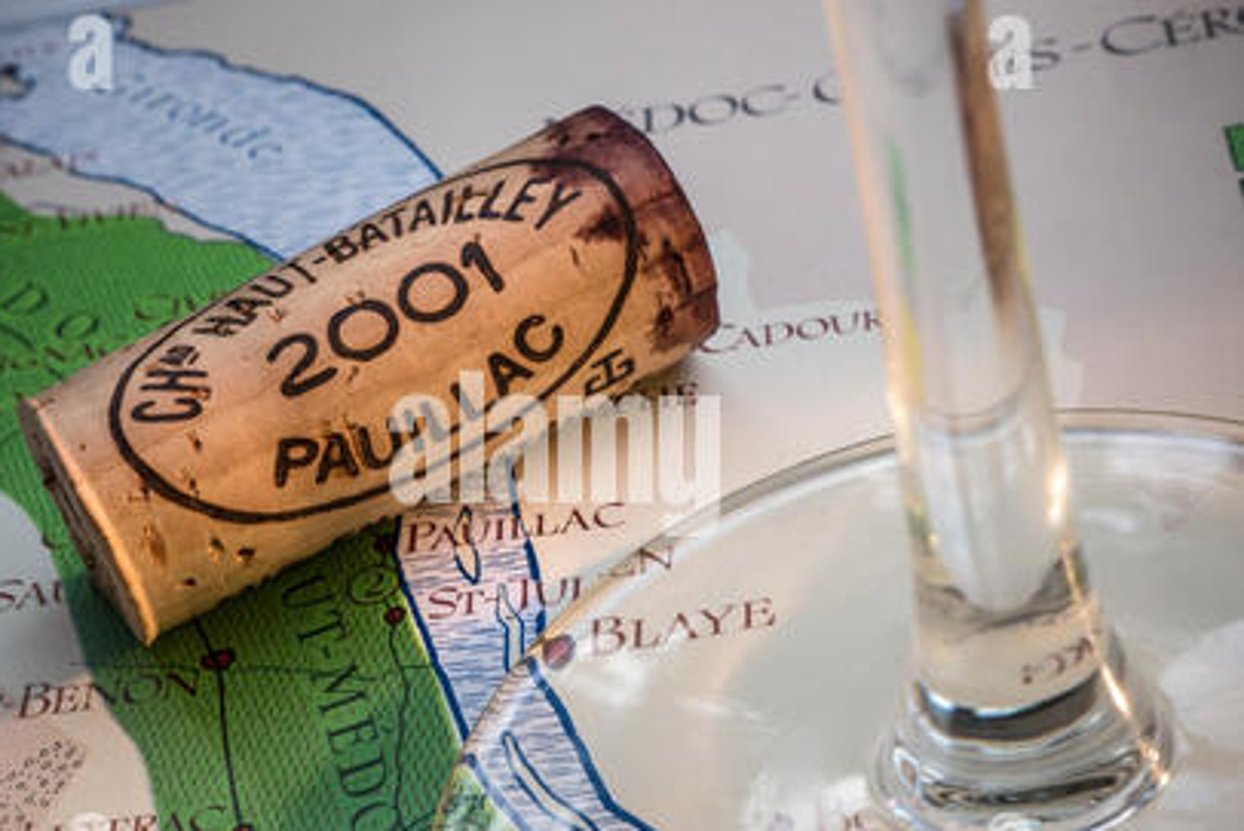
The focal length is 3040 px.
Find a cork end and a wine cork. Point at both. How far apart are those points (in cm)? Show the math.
Cork end: pixel (81, 519), depth ≈ 23.4 cm
Wine cork: pixel (356, 348), depth ≈ 23.7 cm
Gap in the image plane ≈ 2.5 cm
Depth gap = 23.7 - 23.4 = 0.3 cm
Total distance = √(gap in the image plane² + depth gap²) = √(2.5² + 0.3²) = 2.5 cm
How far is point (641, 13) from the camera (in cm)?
30.9
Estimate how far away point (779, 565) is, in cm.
21.6
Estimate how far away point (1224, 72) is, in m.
0.27
